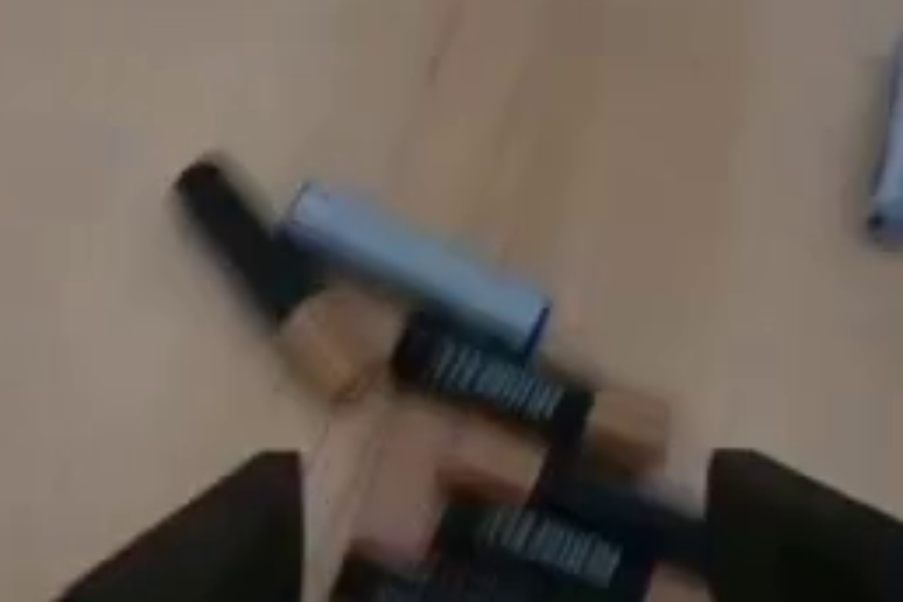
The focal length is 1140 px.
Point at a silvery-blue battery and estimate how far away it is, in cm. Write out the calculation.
Pixel: (341, 225)
Edge pixels: (291, 203), (542, 325)
Size in the image = √((542 − 291)² + (325 − 203)²) = 279 px
Actual size ≈ 4.2 cm
Depth = focal length × actual size / size in the image = 1140 × 4.2 / 279 = 17.2 cm
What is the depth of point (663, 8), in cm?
21.1
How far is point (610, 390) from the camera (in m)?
0.169
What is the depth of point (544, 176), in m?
0.192
